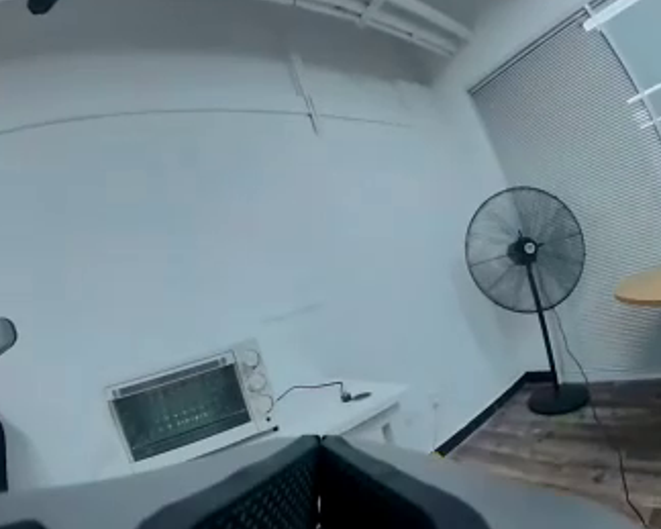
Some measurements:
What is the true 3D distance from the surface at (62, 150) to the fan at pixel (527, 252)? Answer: 241 centimeters
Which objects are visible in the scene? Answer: The scene shows a toaster oven, a white table, a black pedestal fan, window blinds, power cords, part of a wooden-coloured tabletop and part of a dark gripper.
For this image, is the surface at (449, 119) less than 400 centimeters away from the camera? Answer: Yes
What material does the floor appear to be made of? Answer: The floor appears to be made of wood or a wood-look material.
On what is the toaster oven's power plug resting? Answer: On the white table
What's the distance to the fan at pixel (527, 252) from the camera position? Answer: 166 centimeters
